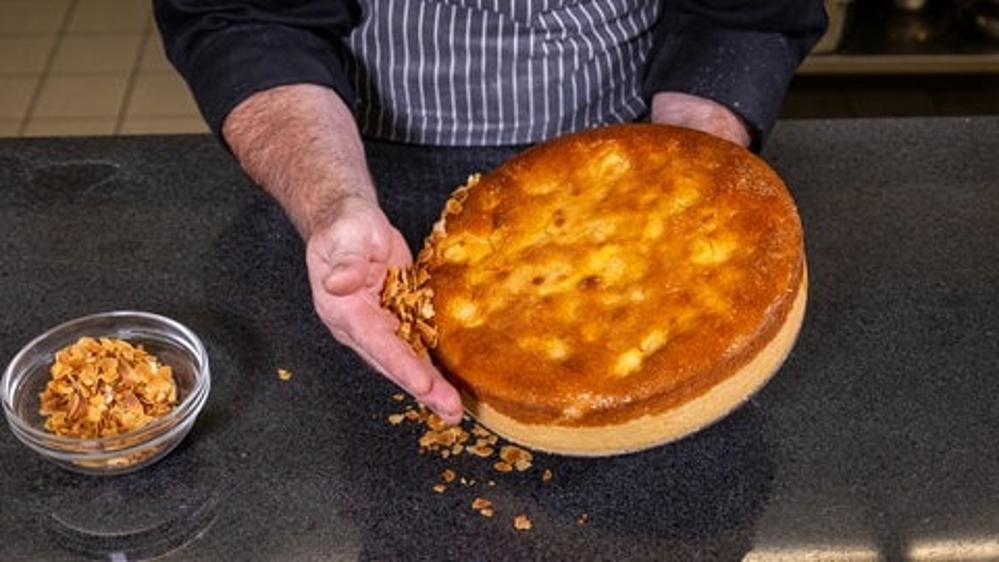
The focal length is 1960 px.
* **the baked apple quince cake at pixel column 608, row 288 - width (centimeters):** 28
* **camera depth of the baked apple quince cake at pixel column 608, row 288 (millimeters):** 1315
